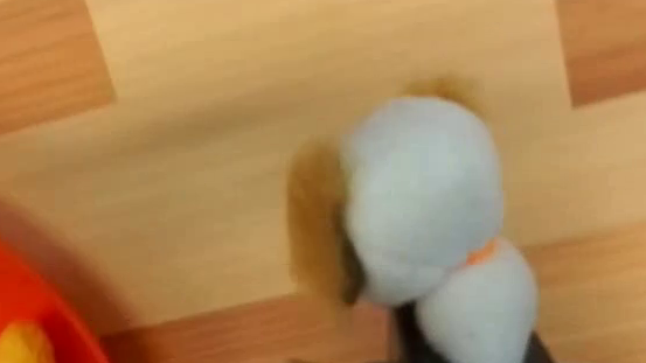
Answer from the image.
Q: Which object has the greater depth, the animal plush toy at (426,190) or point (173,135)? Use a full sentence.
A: In this photo, of the animal plush toy at (426,190) and point (173,135), the more distant one is point (173,135).
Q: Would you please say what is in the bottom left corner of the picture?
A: It is a red-orange container, partly in view, with something yellow in it.
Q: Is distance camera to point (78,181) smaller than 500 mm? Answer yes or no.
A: Yes
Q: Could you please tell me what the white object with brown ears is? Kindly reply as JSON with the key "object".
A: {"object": "plush toy"}
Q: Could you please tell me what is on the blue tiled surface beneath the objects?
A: The surface isn't blue tile; it has a light and reddish-brown wood pattern.
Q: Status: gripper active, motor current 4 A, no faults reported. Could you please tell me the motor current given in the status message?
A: The motor current is 4 A.
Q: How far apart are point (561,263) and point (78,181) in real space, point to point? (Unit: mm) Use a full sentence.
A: Point (78,181) lies at a distance from point (561,263) of about 127 mm.
